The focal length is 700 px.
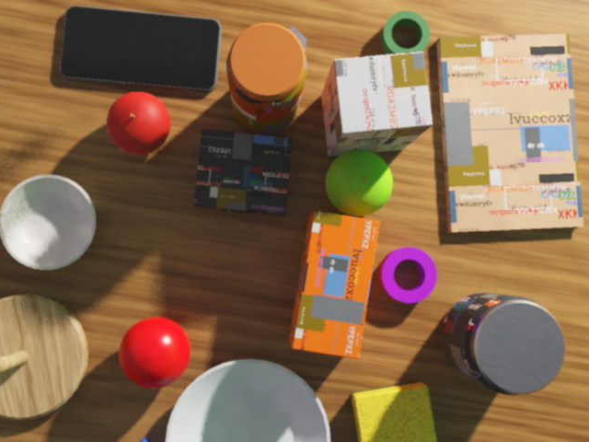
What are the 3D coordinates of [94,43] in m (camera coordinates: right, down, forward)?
(-0.203, -0.180, 0.714)

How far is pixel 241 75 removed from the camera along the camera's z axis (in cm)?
57.6

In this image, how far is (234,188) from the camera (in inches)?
27.32

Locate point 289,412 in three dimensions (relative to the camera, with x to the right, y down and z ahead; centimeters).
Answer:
(-0.5, 19.1, 70.1)

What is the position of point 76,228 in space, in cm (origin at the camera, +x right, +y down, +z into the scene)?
(-21.8, 0.8, 70.4)

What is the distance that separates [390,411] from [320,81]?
34.0 cm

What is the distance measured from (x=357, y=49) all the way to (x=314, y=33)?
48mm

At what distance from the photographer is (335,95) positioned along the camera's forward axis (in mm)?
623

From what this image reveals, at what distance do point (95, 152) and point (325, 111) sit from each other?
237 millimetres

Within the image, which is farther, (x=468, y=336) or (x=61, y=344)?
(x=61, y=344)

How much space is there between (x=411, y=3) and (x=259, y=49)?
24.1cm

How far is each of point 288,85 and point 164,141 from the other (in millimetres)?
170

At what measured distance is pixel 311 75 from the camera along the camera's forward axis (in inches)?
28.83

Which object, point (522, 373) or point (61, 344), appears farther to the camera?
point (61, 344)

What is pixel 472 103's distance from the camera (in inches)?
28.70

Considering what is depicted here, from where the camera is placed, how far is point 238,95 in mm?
596

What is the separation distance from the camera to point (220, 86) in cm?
72.6

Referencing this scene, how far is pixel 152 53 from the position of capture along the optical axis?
2.351 feet

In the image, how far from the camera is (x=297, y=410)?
0.70 metres

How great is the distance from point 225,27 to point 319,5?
10.2 centimetres
